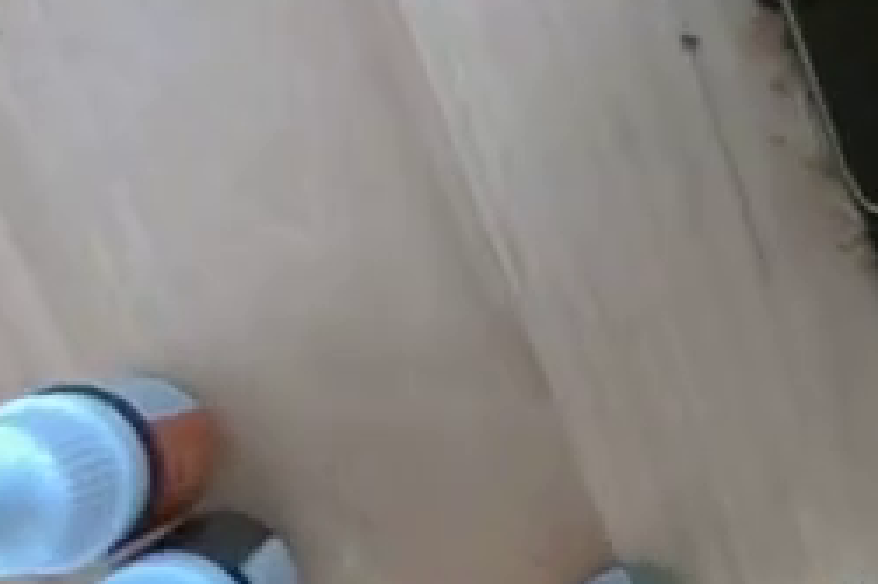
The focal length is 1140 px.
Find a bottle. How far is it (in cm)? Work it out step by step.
Position in the image: (64, 477)
Edge pixels: (37, 391), (94, 561)
Span in the image = √((94 - 37)² + (561 - 391)²) = 179 px
Real span ≈ 1.7 cm
Distance = focal length × real span / span in the image = 1140 × 1.7 / 179 = 10.8 cm
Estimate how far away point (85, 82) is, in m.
0.137
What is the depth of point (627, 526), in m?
0.144
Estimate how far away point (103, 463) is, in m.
0.109
